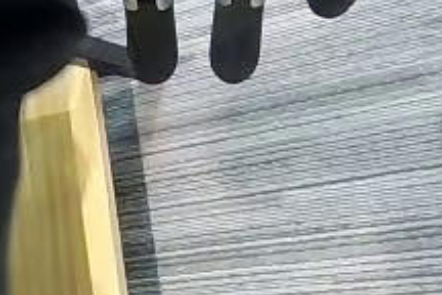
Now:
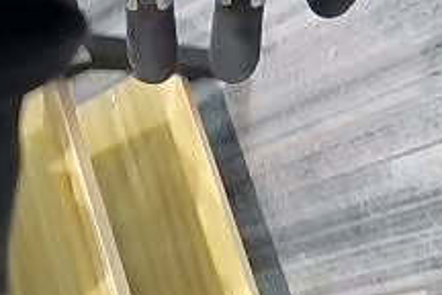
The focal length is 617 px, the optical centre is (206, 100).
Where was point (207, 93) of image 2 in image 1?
[116, 90]
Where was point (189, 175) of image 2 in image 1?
[81, 171]
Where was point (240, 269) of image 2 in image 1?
[114, 273]
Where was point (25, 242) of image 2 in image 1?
out of view
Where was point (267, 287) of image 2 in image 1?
out of view
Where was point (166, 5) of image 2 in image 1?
on the gripper
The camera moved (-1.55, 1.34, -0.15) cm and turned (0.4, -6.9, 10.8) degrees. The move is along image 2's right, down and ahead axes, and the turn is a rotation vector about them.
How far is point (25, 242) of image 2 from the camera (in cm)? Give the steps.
Same point in image 1: out of view, so can't triangulate
Estimated depth ≈ 44.4 cm
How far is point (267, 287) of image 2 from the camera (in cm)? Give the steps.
Same point in image 1: out of view, so can't triangulate
Estimated depth ≈ 67.5 cm
